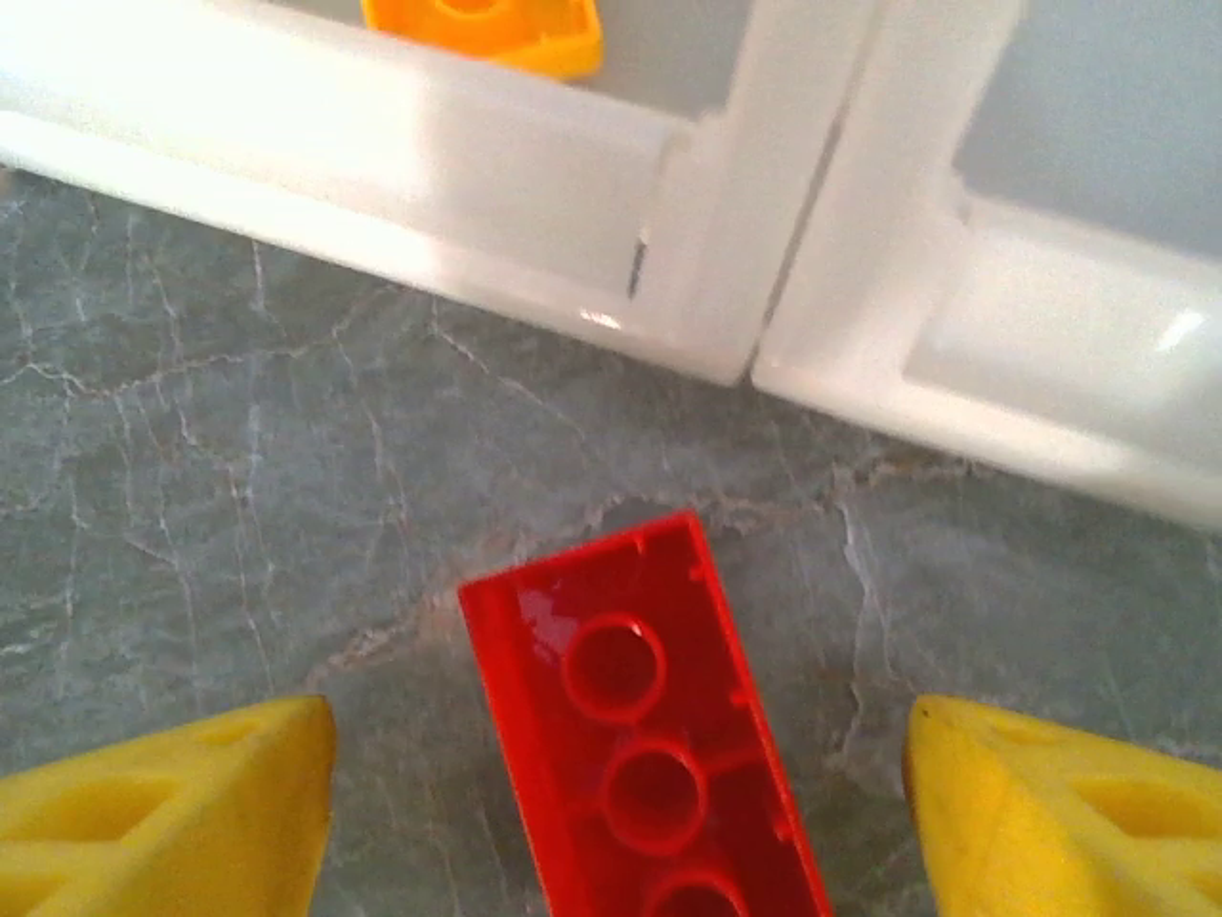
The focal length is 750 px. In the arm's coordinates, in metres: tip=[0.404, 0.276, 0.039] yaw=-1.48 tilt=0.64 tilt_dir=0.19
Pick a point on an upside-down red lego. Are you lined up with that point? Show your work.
Upside-down red lego: at (650, 746)
Spot straight below the gripper: (621, 733)
Offset right in the image: about 0.004 m
Offset up in the image: about 0.000 m
Image right, in the arm's axes = (cos(yaw), sin(yaw)) = (cos(-1.48), sin(-1.48)) = (0.091, -0.996)
Image up, in the arm's axes = (-sin(yaw), cos(yaw)) = (0.996, 0.091)
Move = offset right * image right + offset up * image up = 0.004 * (0.091, -0.996) + 0.000 * (0.996, 0.091) = (0.000, -0.004) m
Target = tip + move = (0.404, 0.276) + (0.000, -0.004) = (0.404, 0.272) m
Distance to move = sqrt(0.000^2 + (-0.004)^2) = 0.004 m
Lined up (within 0.02 m)? 0.004 < 0.02, so yes
